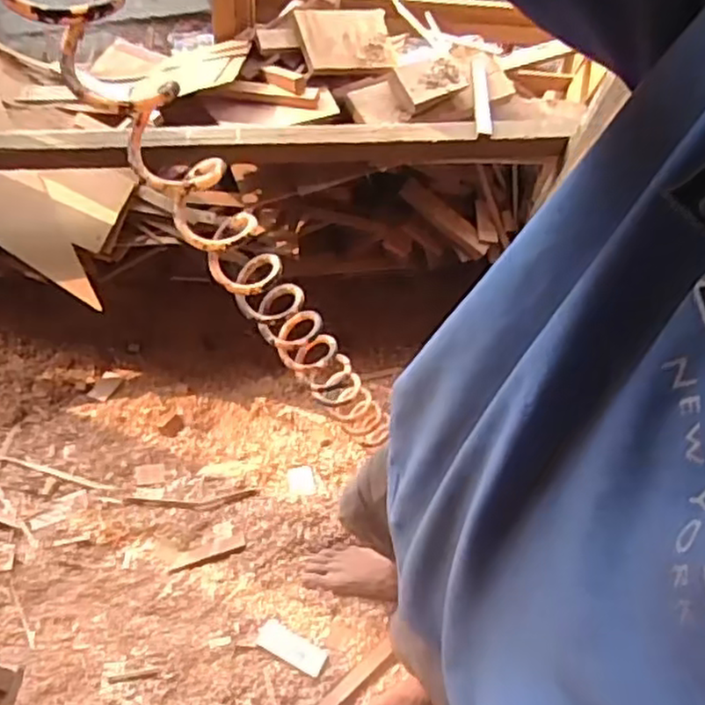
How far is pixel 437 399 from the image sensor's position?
493mm

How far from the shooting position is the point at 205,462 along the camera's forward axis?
1426 millimetres

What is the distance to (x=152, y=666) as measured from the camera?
4.035ft

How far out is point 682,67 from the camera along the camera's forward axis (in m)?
0.252

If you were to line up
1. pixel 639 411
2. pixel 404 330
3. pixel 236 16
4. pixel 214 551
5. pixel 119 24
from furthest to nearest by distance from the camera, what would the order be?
pixel 119 24
pixel 404 330
pixel 236 16
pixel 214 551
pixel 639 411

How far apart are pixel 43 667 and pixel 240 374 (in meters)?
0.674

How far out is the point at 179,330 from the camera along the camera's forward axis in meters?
1.611

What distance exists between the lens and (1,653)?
4.032ft

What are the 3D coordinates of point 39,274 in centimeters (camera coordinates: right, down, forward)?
(-61.9, -15.4, 138.2)

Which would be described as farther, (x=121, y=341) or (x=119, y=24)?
(x=119, y=24)

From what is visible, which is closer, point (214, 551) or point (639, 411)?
point (639, 411)

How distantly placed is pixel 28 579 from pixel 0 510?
0.148m

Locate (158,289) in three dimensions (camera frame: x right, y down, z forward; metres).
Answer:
(-0.440, -0.143, 1.585)

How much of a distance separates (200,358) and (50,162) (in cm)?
55.2

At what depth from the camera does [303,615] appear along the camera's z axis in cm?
128.8

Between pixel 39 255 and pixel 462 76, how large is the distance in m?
0.893

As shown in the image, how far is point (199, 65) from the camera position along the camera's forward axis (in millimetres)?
1333

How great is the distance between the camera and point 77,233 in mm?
1343

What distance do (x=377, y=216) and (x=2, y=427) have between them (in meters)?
0.889

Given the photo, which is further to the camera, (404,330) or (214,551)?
(404,330)

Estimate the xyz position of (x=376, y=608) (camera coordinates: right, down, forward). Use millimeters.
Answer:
(45, 477, 1298)

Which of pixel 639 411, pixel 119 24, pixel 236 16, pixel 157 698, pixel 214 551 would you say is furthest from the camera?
pixel 119 24

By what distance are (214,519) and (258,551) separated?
108mm
